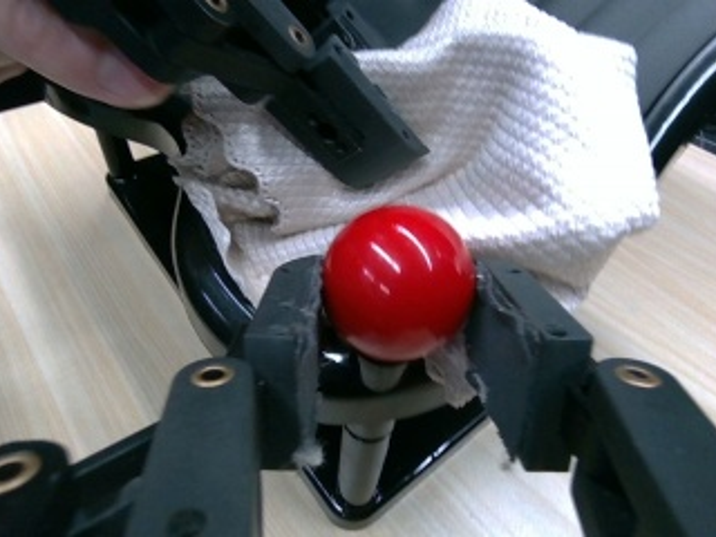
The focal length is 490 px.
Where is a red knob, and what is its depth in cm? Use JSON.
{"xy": [397, 278], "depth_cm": 8.1}
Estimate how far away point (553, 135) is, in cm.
11.8
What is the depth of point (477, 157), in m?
0.131
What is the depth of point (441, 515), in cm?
19.9
